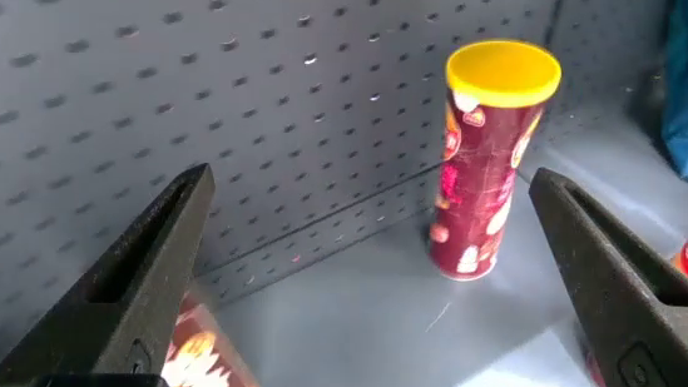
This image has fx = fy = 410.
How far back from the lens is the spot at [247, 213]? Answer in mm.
~340 millimetres.
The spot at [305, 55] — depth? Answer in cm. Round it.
~27 centimetres.
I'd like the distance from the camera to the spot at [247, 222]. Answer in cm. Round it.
~35 centimetres.
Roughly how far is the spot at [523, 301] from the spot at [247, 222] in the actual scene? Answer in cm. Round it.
~26 centimetres.
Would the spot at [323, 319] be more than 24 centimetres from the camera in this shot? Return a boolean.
True
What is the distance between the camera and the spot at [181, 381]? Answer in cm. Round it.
~25 centimetres.
